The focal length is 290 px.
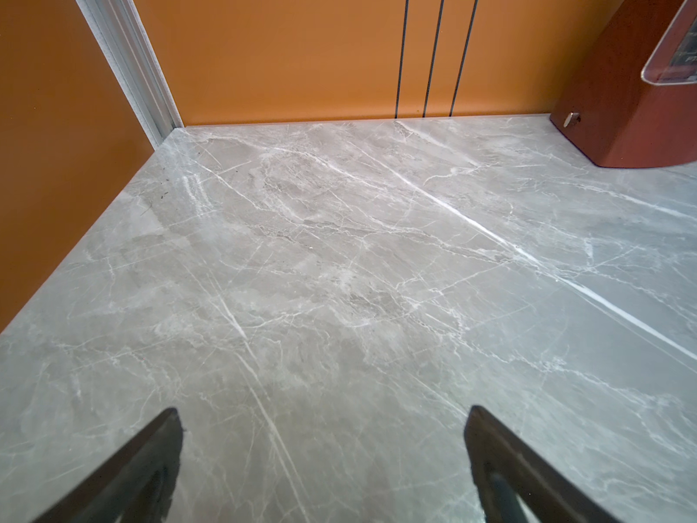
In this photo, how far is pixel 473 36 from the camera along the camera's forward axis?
0.344 metres

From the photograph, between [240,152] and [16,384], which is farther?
[240,152]

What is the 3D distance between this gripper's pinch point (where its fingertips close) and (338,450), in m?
0.070

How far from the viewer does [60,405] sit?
0.539ft

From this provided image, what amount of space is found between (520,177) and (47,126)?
1.517 ft

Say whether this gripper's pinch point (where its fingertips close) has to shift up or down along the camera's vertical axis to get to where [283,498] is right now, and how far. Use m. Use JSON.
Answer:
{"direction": "down", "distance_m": 0.057}

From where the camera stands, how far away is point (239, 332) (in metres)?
0.193

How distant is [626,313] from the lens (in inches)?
7.85

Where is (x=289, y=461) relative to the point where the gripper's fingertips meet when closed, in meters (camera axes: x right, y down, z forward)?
(-0.023, 0.047, 0.053)

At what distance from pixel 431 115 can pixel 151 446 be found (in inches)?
17.37

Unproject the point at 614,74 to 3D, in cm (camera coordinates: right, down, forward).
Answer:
(23.4, -15.5, 27.6)

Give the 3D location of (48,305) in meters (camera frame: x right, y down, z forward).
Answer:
(-0.233, 0.032, 0.208)

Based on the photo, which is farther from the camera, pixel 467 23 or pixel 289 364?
pixel 467 23

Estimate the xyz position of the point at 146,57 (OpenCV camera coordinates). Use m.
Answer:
(-0.262, -0.248, 0.354)

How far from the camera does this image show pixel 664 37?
238mm

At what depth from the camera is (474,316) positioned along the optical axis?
199mm

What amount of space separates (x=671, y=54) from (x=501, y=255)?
0.635 ft

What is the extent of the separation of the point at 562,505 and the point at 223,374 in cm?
16.6

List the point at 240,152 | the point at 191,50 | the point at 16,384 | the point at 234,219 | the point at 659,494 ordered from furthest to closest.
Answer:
1. the point at 191,50
2. the point at 240,152
3. the point at 234,219
4. the point at 16,384
5. the point at 659,494

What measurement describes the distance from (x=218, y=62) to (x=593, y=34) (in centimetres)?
44.0

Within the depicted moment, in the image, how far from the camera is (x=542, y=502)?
0.067 meters

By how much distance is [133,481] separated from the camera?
67 mm

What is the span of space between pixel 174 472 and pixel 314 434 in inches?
3.22

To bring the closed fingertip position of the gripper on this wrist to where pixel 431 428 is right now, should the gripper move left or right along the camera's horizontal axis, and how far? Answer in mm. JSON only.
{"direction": "right", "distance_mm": 50}

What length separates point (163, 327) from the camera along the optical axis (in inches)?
7.72

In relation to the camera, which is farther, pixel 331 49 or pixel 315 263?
pixel 331 49

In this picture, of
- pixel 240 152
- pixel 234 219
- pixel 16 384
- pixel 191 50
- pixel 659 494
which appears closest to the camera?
pixel 659 494
